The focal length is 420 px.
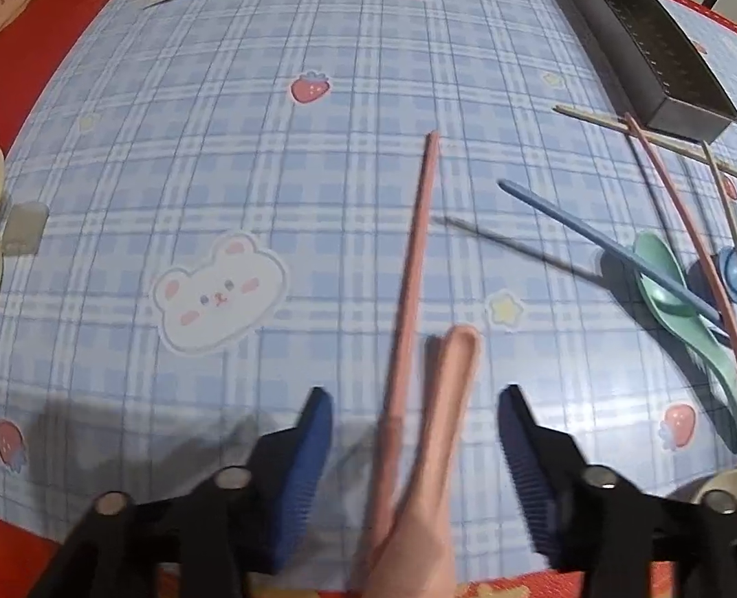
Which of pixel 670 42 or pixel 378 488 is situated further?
pixel 670 42

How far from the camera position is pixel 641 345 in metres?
0.19

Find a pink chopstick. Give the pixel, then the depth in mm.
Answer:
(416, 238), 205 mm

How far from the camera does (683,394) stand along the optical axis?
18.0cm

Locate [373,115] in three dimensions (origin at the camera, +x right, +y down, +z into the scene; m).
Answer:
(0.001, -0.109, 0.235)

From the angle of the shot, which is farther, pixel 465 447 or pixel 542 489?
pixel 465 447

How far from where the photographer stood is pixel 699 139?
0.820ft

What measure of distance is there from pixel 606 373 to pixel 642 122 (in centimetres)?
20.5

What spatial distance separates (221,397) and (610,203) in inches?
9.36

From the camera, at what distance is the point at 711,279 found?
18.5cm

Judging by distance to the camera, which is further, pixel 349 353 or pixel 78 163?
pixel 78 163

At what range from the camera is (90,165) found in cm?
21.8

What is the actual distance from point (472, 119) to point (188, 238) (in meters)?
0.18

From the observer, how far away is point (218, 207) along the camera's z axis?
8.21 inches

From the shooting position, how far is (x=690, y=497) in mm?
159

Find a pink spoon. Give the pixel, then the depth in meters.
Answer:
(410, 575), 0.136 meters

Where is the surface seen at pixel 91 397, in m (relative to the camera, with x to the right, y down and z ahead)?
(-0.136, 0.047, 0.171)

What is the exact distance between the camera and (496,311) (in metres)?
0.19

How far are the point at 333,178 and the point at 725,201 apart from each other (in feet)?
0.85
